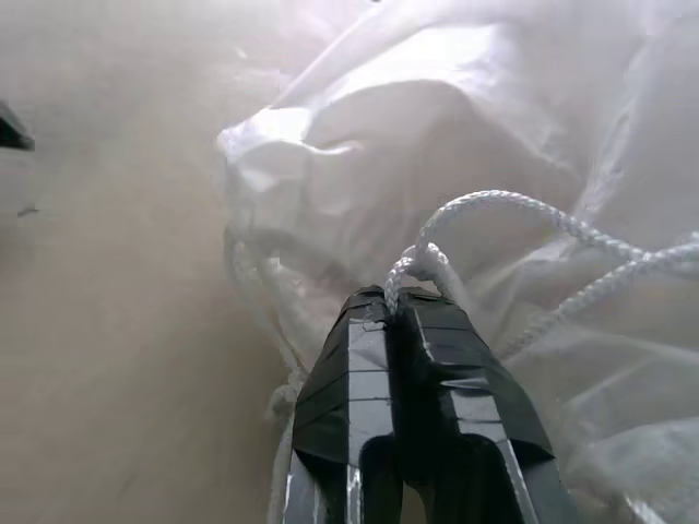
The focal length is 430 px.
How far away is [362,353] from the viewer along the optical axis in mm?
66

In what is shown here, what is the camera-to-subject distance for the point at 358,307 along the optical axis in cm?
8.0

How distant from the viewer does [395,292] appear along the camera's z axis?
0.10 m
